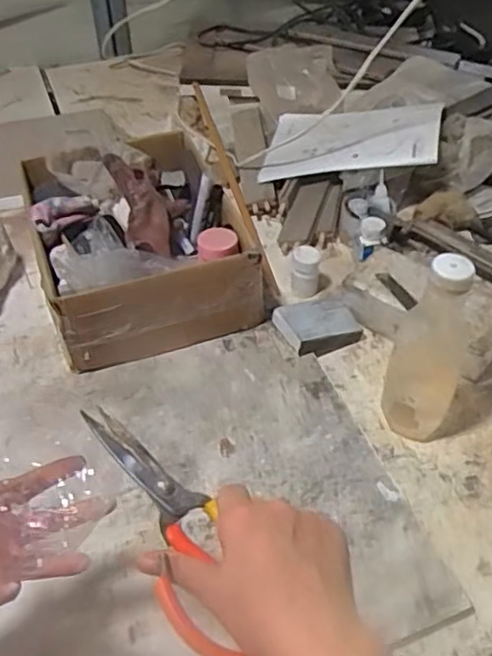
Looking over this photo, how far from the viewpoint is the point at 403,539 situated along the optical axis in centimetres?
60.4

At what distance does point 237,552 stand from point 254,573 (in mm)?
15

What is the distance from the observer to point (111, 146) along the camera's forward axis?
842mm

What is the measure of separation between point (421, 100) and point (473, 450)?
0.71 meters

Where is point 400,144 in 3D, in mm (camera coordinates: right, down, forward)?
(247, -294, 975)

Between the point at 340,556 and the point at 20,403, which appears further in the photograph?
the point at 20,403

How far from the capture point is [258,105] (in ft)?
4.21

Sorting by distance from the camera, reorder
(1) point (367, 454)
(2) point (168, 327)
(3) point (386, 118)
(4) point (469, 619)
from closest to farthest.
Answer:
1. (4) point (469, 619)
2. (1) point (367, 454)
3. (2) point (168, 327)
4. (3) point (386, 118)

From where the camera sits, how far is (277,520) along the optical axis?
0.35 metres

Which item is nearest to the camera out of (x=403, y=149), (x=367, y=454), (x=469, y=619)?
(x=469, y=619)

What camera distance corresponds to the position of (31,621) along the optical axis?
55.2 centimetres

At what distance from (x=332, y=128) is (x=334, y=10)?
61.6cm

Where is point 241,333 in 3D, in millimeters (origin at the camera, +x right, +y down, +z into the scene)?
(-6, 7, 819)

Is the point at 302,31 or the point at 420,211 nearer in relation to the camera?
the point at 420,211

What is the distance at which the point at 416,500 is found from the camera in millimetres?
652

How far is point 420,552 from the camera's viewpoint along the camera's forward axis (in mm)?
594

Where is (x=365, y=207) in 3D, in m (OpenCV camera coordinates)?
(0.191, -0.193, 0.977)

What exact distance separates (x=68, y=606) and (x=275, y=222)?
67.1cm

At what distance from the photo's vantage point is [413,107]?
3.626 ft

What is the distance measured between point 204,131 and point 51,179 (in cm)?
45.8

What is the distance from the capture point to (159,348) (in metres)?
0.78

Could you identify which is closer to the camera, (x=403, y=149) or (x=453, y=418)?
(x=453, y=418)

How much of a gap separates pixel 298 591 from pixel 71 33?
1.50 metres
